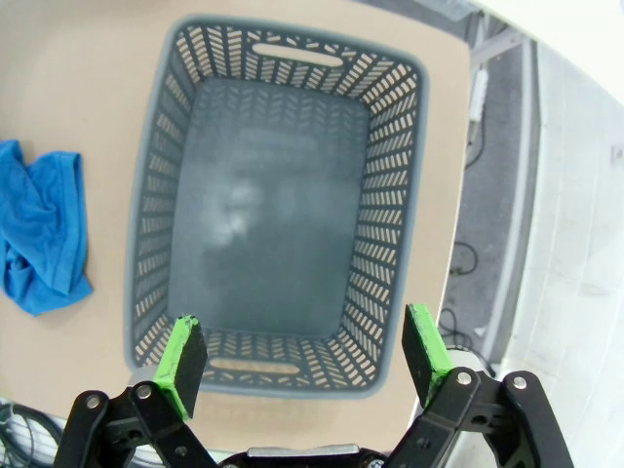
[INFO] the surface at x=159, y=277 depth estimate: 13.5 inches
[INFO] the surface at x=27, y=136 depth value: 12.8 inches
[INFO] the surface at x=340, y=235 observed depth: 16.8 inches
